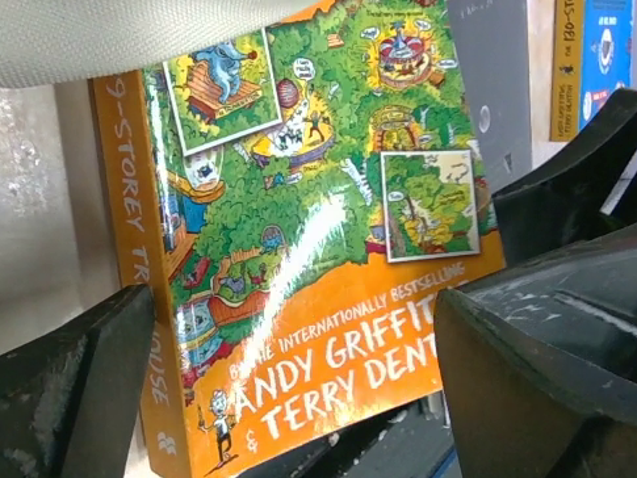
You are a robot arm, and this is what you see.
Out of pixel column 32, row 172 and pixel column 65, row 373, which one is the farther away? pixel column 32, row 172
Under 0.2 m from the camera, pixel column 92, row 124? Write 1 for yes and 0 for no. 1
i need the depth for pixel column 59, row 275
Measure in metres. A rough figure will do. about 0.14 m
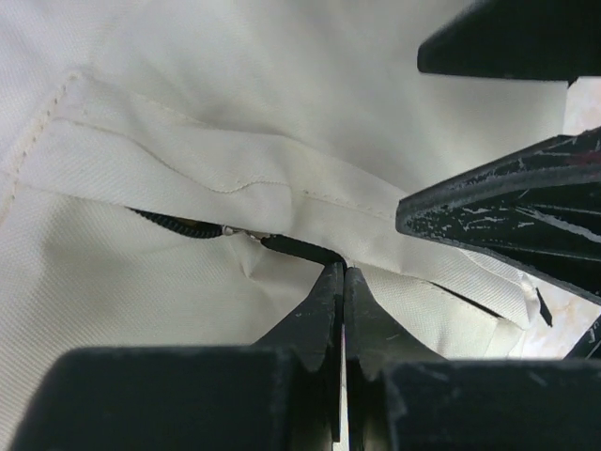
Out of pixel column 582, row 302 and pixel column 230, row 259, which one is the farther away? pixel column 582, row 302
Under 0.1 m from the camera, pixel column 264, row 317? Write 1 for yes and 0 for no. 0
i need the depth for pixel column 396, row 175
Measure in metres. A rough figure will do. about 0.18 m
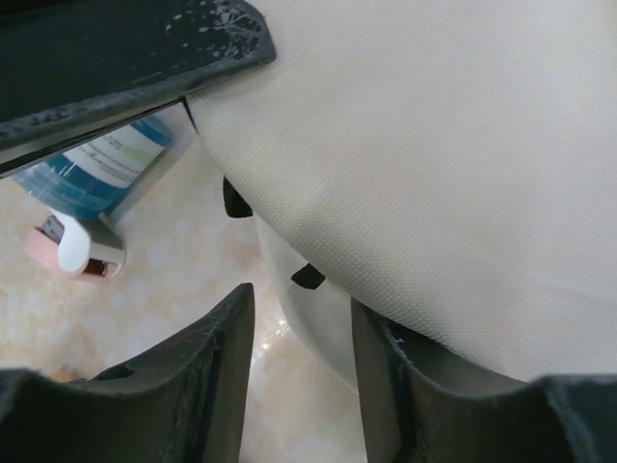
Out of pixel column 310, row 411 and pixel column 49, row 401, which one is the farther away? pixel column 310, row 411
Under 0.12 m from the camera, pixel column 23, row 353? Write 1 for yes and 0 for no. 0
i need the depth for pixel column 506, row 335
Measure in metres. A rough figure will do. about 0.11 m
